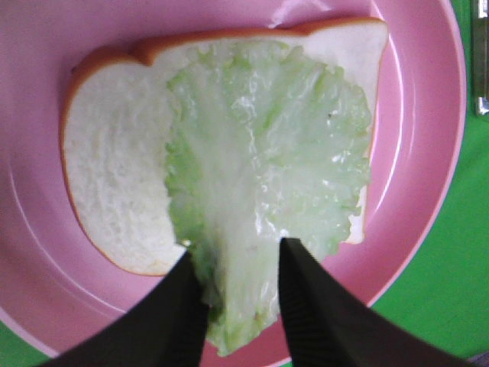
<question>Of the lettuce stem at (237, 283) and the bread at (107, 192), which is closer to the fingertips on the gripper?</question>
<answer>lettuce stem</answer>
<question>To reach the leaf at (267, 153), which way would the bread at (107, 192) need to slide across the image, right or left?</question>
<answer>right</answer>
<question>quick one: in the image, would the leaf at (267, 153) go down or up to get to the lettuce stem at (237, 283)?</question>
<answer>down</answer>
